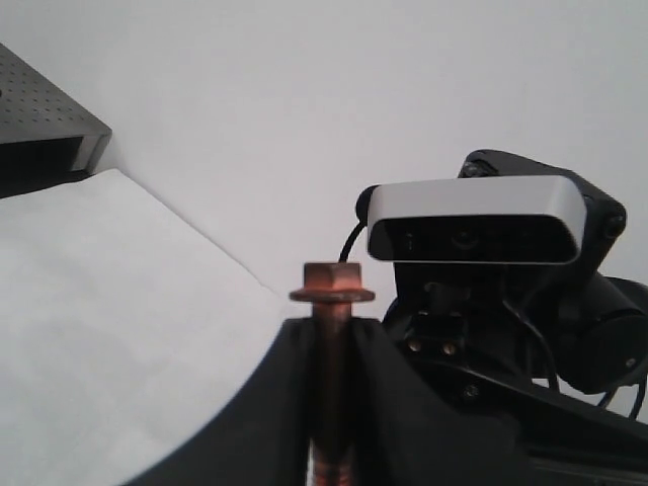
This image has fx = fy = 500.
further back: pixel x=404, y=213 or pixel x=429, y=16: Pixel x=429, y=16.
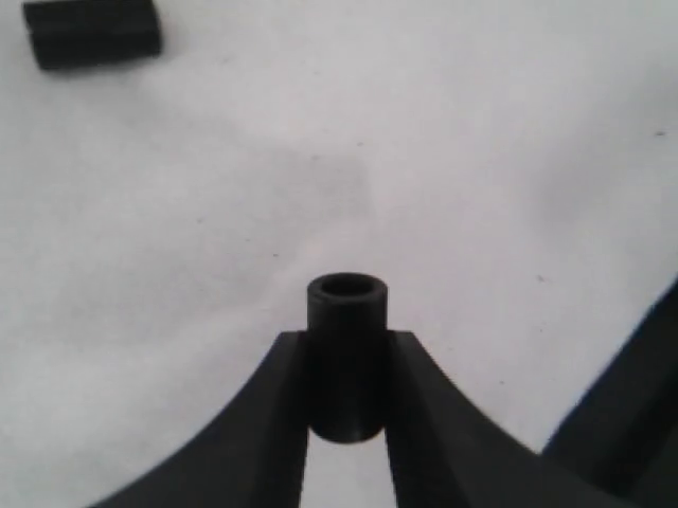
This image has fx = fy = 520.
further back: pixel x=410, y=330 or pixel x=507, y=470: Pixel x=410, y=330.
